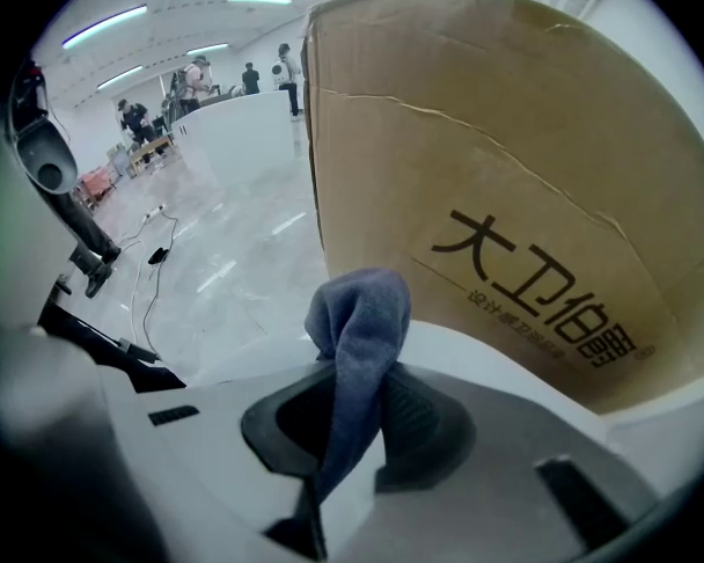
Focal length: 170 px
Q1. Which is the far one, the surface at column 228, row 269 or the big cardboard box @ column 507, row 181?
A1. The surface at column 228, row 269

Q2. How far is the cloth @ column 359, row 320 from where the picture was taken?
A2. Approximately 10.0 centimeters

Q3. From where this photo was taken, how far away is the surface at column 470, row 287?
A3. Approximately 20.4 centimeters

